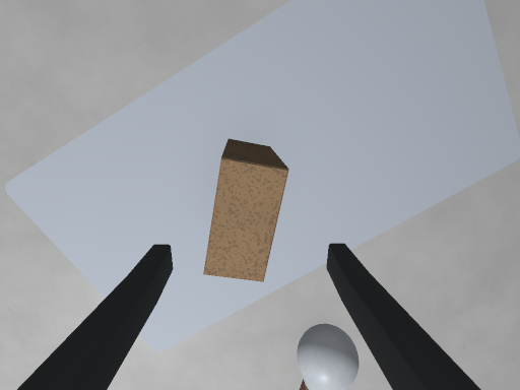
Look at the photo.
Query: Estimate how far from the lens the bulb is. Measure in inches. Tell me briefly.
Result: Looks like 9.6 in.
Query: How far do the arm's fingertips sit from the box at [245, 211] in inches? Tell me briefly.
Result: roughly 1.3 in
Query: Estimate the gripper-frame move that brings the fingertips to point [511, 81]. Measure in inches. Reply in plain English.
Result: 8.7 in to the right, 3.2 in up and 5.4 in forward in the gripper frame.
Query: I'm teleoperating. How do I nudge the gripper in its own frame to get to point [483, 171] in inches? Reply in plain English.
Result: To get to point [483, 171]: 8.5 in to the right, 0.2 in up and 5.3 in forward.
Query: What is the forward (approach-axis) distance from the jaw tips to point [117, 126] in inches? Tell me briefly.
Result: Roughly 4.9 in.
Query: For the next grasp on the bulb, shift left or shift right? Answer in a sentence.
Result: I'd say right.
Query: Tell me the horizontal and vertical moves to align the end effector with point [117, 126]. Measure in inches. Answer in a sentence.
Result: Adjust 4.2 in to the left and 1.8 in up.
